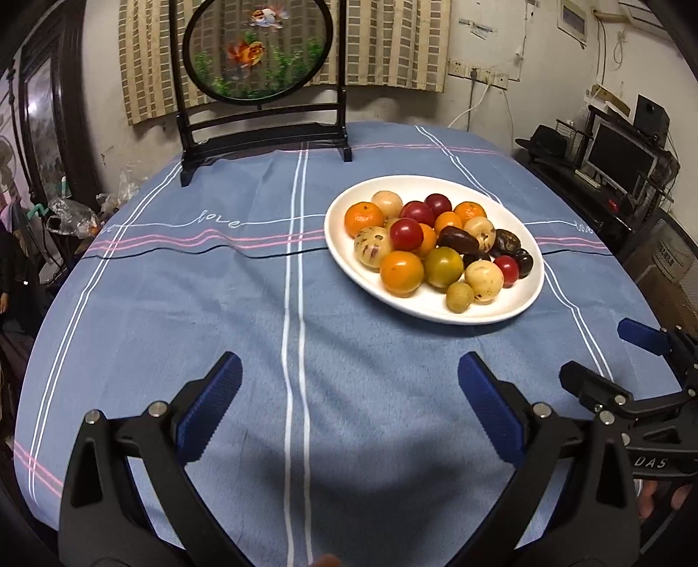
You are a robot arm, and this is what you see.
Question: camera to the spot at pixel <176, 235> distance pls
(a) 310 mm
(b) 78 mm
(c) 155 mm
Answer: a

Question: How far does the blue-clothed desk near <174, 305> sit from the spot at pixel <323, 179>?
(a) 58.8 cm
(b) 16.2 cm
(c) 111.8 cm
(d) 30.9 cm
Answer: d

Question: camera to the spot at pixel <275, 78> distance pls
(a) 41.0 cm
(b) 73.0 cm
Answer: a

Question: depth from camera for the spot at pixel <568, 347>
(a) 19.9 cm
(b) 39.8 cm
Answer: a

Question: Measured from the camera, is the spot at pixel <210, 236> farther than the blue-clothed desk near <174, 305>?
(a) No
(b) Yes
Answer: b

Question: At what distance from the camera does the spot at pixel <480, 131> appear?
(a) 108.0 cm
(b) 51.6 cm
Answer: a

